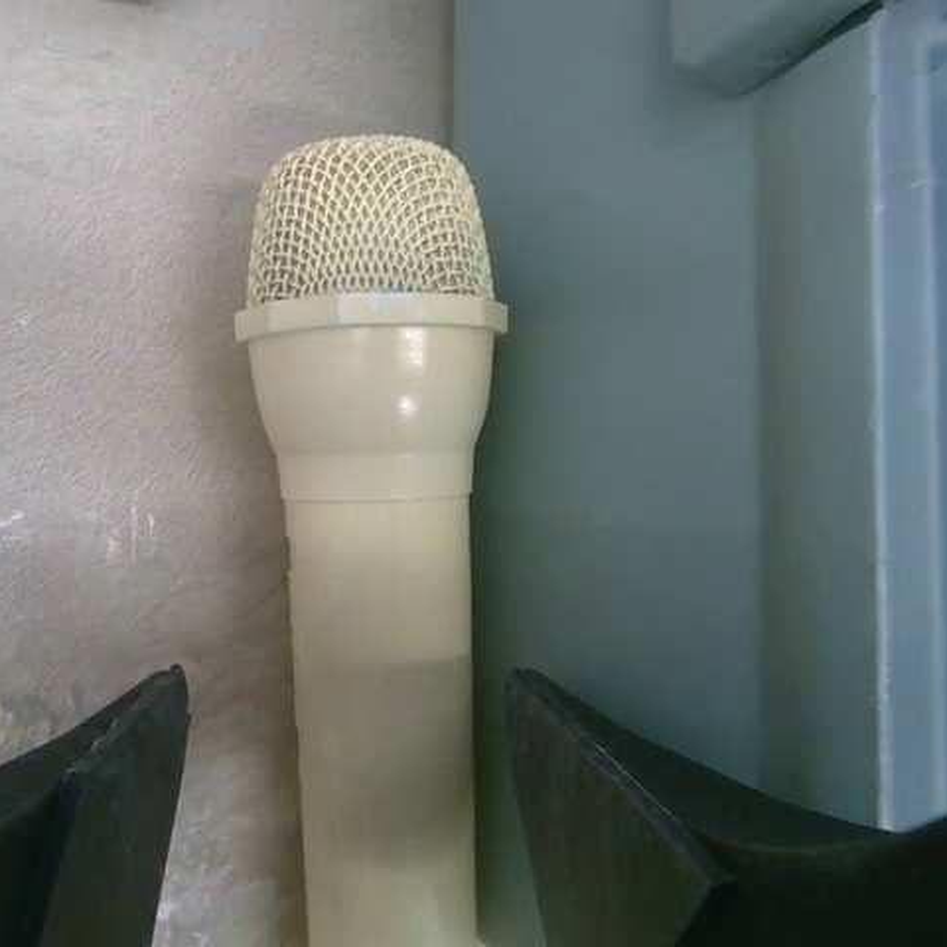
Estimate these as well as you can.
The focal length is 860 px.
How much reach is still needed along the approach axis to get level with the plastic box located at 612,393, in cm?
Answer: 3.0 centimeters ahead.
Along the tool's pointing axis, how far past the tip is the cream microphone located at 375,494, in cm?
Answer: Approx. 2.4 centimeters.
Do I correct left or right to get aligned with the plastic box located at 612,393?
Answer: Right!
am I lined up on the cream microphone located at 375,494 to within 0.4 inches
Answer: no
